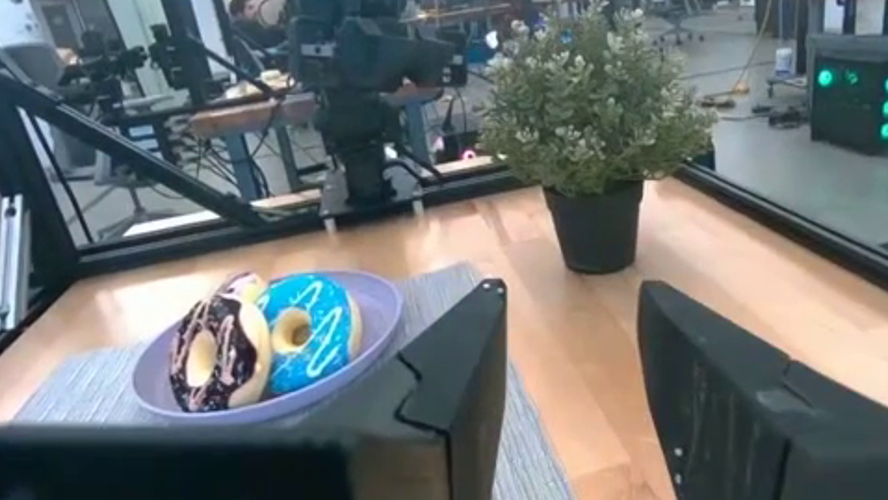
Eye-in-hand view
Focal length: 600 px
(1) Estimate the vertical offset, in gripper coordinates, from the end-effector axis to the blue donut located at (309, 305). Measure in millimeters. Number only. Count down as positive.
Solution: 144
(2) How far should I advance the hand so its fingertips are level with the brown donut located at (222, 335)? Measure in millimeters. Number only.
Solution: 235
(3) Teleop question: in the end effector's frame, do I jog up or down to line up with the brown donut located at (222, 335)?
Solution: down
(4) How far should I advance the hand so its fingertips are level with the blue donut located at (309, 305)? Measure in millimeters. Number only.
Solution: 272
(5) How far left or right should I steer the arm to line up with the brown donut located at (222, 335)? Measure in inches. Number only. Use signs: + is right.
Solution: -7.6
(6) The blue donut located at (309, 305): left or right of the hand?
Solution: left
